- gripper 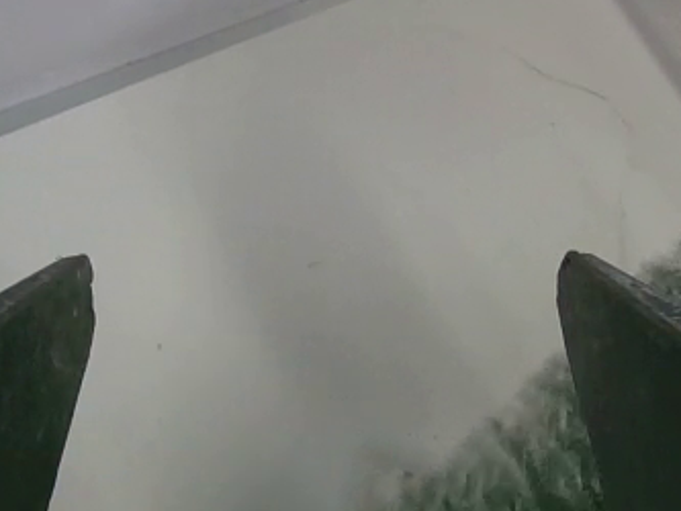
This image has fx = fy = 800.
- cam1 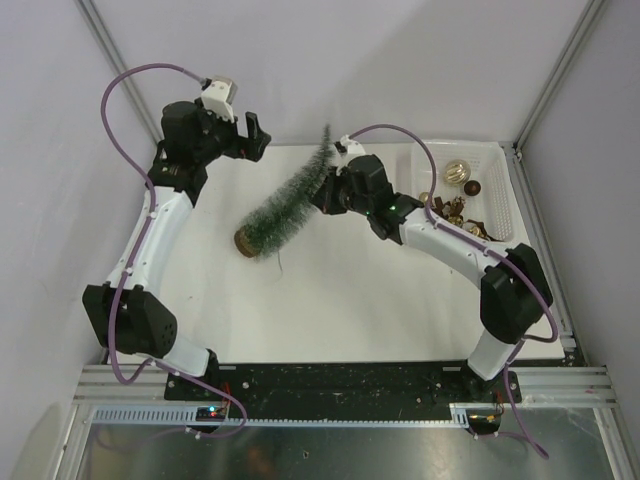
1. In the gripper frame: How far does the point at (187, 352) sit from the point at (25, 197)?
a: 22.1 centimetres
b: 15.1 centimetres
b
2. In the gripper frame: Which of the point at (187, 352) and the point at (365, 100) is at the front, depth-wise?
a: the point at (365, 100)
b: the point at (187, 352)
b
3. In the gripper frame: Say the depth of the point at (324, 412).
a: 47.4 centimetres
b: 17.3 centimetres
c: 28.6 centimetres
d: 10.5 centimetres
a
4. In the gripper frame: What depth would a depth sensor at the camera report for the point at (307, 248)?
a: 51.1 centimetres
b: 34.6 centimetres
a
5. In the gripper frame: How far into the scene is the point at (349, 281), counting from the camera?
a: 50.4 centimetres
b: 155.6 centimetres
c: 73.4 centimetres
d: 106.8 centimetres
a
